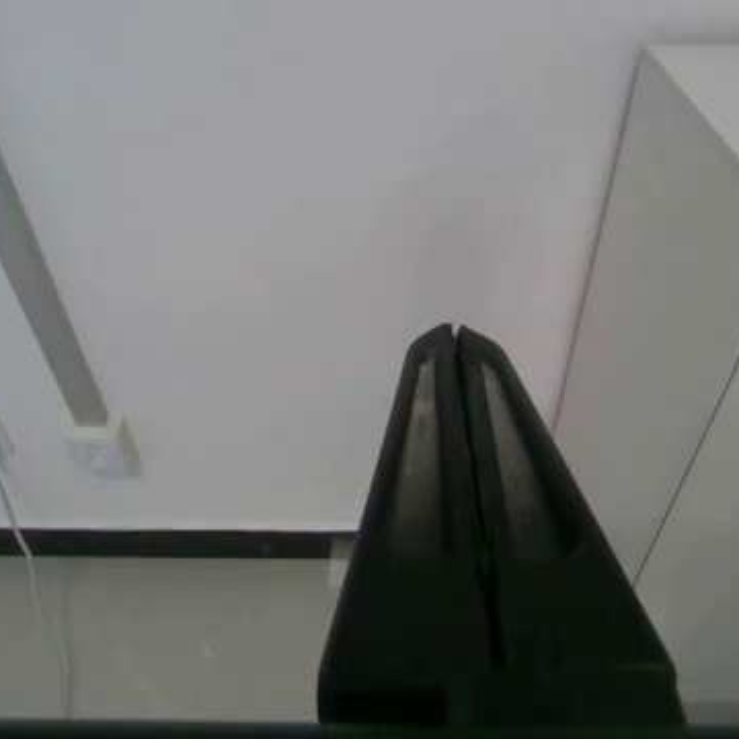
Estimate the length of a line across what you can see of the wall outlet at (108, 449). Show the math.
Real span ~ 7.1 cm
Endpoints: (73, 457), (133, 444)
Apparent span = sqrt((133 - 73)**2 + (457 - 444)**2) = 61 px
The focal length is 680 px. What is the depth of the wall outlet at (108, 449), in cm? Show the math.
Depth = focal length * real span / apparent span = 680 * 7.1 / 61 = 79.1 cm
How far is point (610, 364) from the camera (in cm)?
58.0
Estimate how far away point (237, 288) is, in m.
0.65
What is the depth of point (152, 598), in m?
0.93
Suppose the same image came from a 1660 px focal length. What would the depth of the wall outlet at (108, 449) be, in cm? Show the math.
Depth = focal length * real span / apparent span = 1660 * 7.1 / 61 = 193.2 cm
